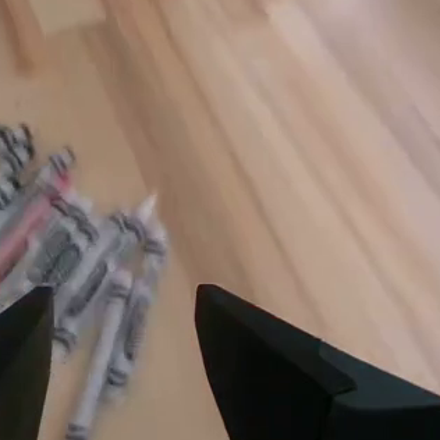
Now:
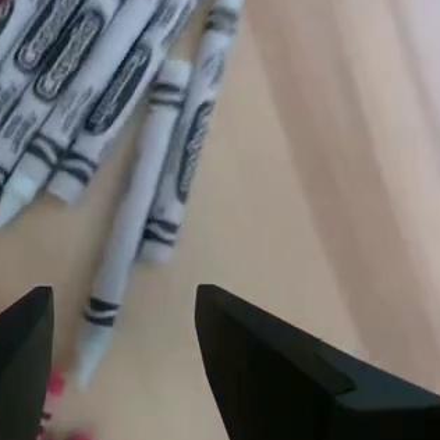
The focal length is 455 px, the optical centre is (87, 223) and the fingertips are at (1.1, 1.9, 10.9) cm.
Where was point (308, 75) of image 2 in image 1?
[213, 277]
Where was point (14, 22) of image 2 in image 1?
[28, 254]
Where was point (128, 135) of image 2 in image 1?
[95, 317]
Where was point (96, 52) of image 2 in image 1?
[76, 269]
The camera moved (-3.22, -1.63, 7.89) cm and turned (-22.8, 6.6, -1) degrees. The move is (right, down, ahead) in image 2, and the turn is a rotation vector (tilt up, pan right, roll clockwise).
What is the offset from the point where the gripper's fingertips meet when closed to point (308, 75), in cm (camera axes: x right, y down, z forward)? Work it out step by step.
Same point in image 1: (213, 277)
Lens distortion: small
Corrected for the turn = (213, 277) rotated by (22.8, -6.6, 1) degrees = (161, 95)
Disparity in x = 161 - 308 = -147 px
Pixels from centre = 161 - 87 = 74 px
Depth = (focal length * move right - pixels from centre * move ahead) / disparity = (455 * (-3.22) - 74 * 7.89) / (-147) = (-1465.1 - 583.86) / (-147) = -2048.96 / (-147) = 13.9 cm
Right of the camera = (x - centre x) * depth / focal length = (308 - 87) * 13.9 / 455 = 6.8 cm
Down from the camera = (y - centre y) * depth / focal length = (75 - 223) * 13.9 / 455 = -4.5 cm
Offset = (right, down, depth) - fingertips = (6.8, -4.5, 13.9) - (1.1, 1.9, 10.9) = (5.7, -6.4, 3.0) cm
Between the fingers? no
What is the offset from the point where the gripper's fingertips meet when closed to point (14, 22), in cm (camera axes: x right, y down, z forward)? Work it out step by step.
Same point in image 1: (28, 254)
Lens distortion: small
Corrected for the turn = (28, 254) rotated by (22.8, -6.6, 1) degrees = (-31, 64)
Disparity in x = -31 - 14 = -45 px
Pixels from centre = -31 - 87 = -118 px
Depth = (focal length * move right - pixels from centre * move ahead) / disparity = (455 * (-3.22) - (-118) * 7.89) / (-45) = (-1465.1 - (-931.02)) / (-45) = -534.08 / (-45) = 11.9 cm
Right of the camera = (x - centre x) * depth / focal length = (14 - 87) * 11.9 / 455 = -1.9 cm
Down from the camera = (y - centre y) * depth / focal length = (22 - 223) * 11.9 / 455 = -5.3 cm
Offset = (right, down, depth) - fingertips = (-1.9, -5.3, 11.9) - (1.1, 1.9, 10.9) = (-3.0, -7.2, 1.0) cm
Between the fingers? no
